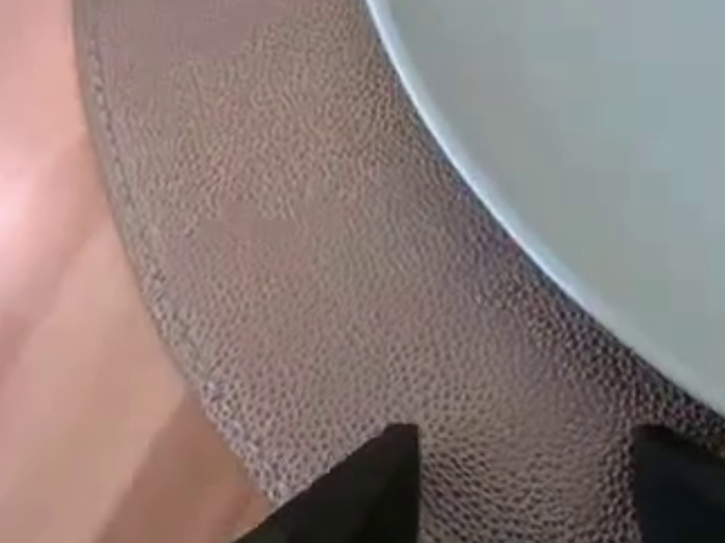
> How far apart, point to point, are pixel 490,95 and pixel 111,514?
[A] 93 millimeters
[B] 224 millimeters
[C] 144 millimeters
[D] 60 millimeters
[A]
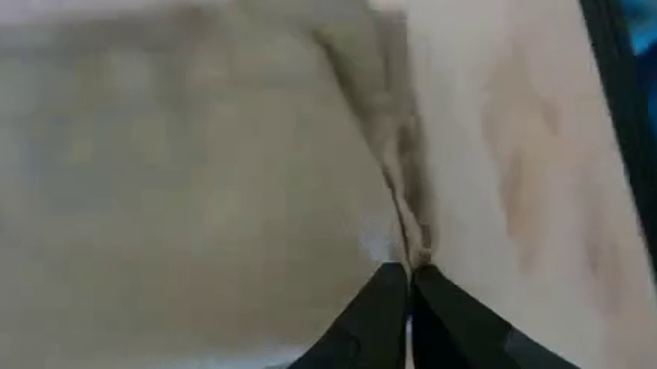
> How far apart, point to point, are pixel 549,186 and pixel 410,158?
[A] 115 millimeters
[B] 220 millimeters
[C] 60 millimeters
[C]
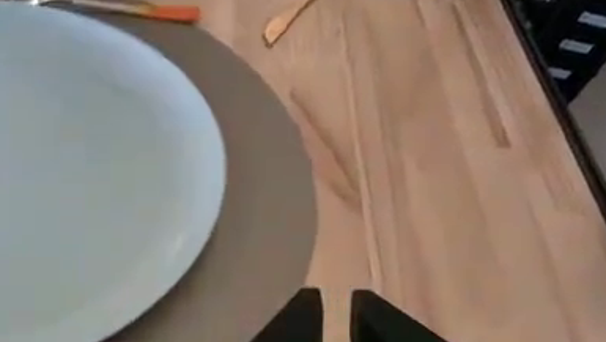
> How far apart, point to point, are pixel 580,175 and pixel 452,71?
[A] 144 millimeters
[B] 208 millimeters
[A]
